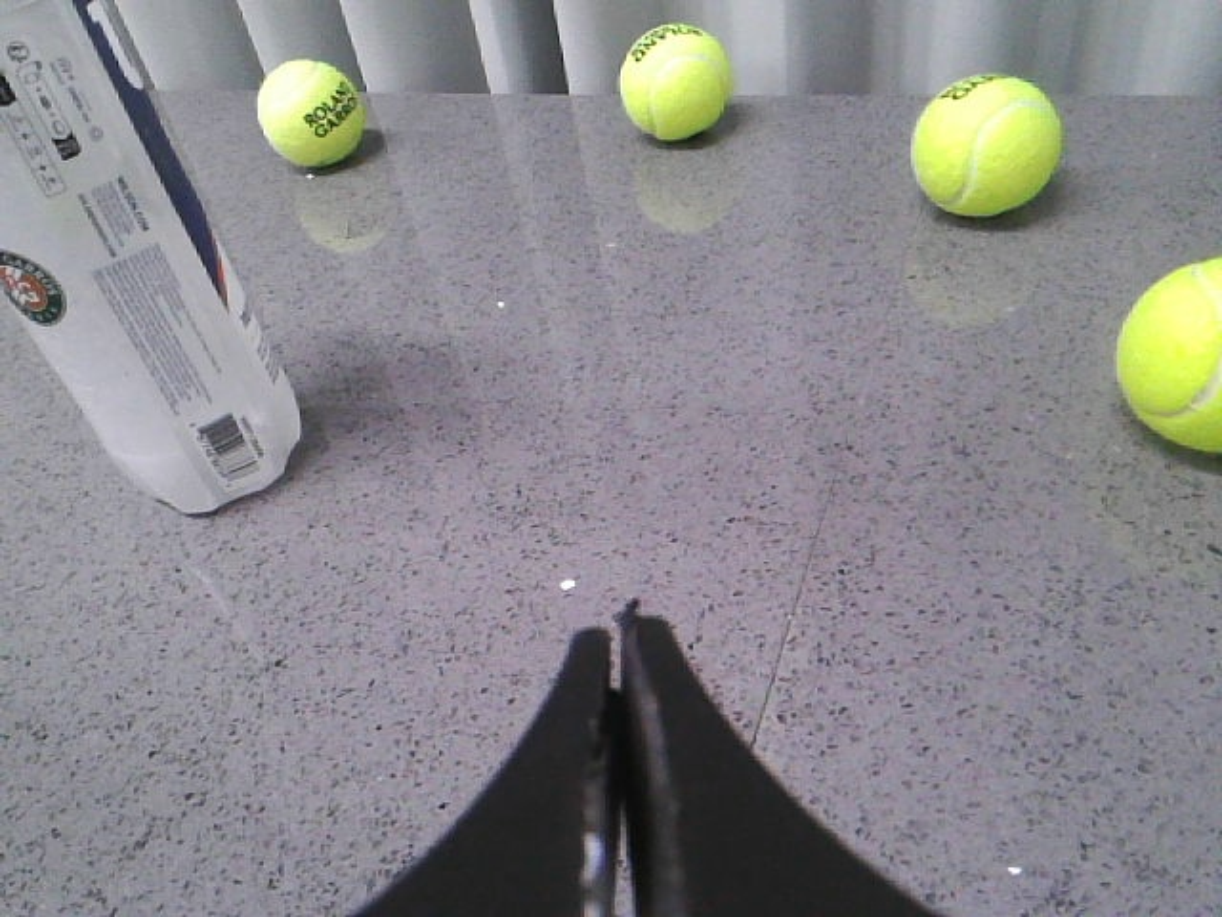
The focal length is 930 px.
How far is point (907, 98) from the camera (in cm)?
57.8
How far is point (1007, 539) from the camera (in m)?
0.308
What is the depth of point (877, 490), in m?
0.333
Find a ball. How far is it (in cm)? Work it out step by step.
Position in the image: (986, 138)
Edge pixels: (986, 75), (986, 216)
Span in the image = 216 - 75 = 141 px
Physical span ≈ 6.3 cm
Distance from the camera = focal length × physical span / span in the image = 930 × 6.3 / 141 = 41.6 cm
